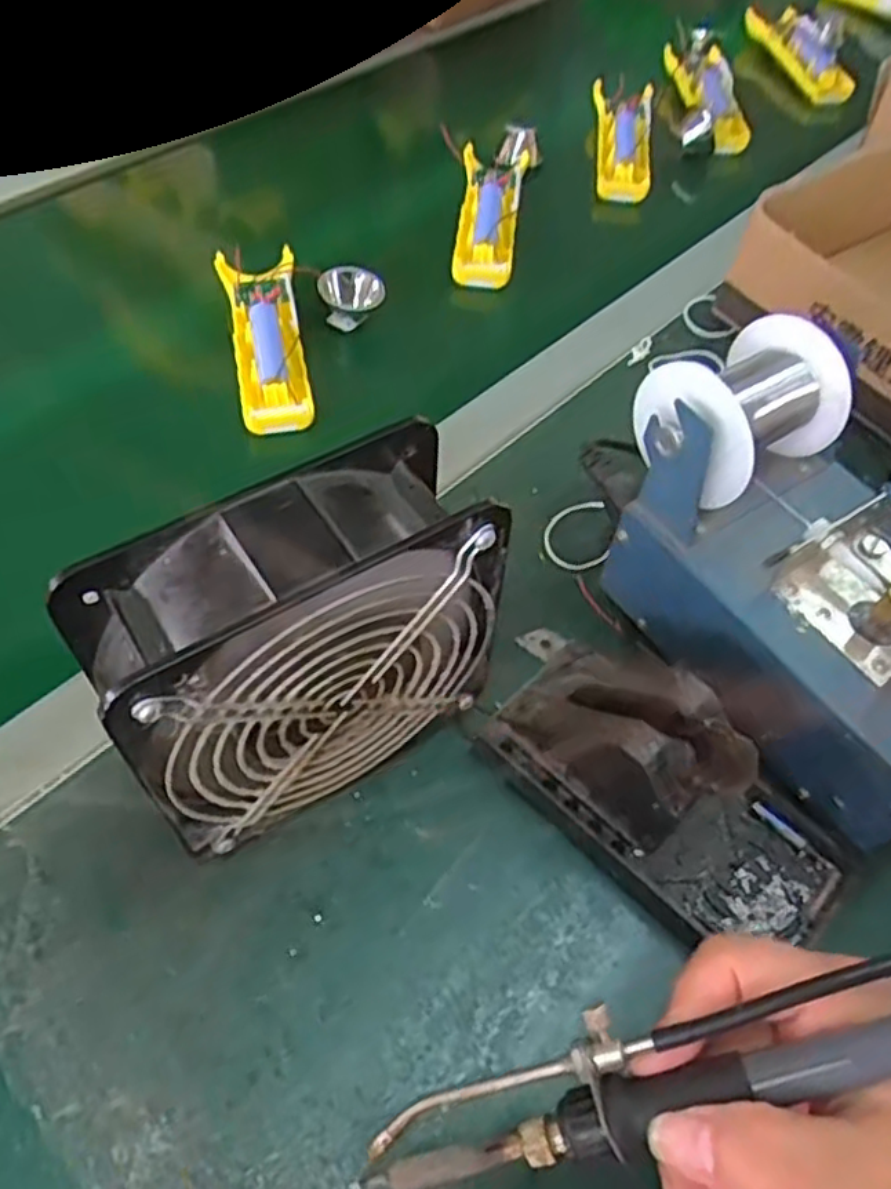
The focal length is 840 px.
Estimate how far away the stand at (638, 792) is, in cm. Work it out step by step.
Edge pixels: (539, 672), (818, 932)
Actual span ≈ 16.2 cm
Span in pixels = √((818 − 539)² + (932 − 672)²) = 381 px
Depth = focal length × actual span / span in pixels = 840 × 16.2 / 381 = 35.7 cm
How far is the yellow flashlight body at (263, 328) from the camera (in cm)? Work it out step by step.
Edge pixels: (283, 247), (308, 429)
Actual span ≈ 11.8 cm
Span in pixels = √((308 − 283)² + (429 − 247)²) = 184 px
Depth = focal length × actual span / span in pixels = 840 × 11.8 / 184 = 53.9 cm
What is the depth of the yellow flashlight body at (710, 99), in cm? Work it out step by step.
Edge pixels: (671, 43), (724, 156)
Actual span ≈ 11.6 cm
Span in pixels = √((724 − 671)² + (156 − 43)²) = 125 px
Depth = focal length × actual span / span in pixels = 840 × 11.6 / 125 = 78.0 cm
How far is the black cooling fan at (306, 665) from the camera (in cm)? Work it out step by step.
Edge pixels: (99, 718), (511, 522)
Actual span ≈ 18.0 cm
Span in pixels = √((511 − 99)² + (718 − 522)²) = 456 px
Depth = focal length × actual span / span in pixels = 840 × 18.0 / 456 = 33.2 cm
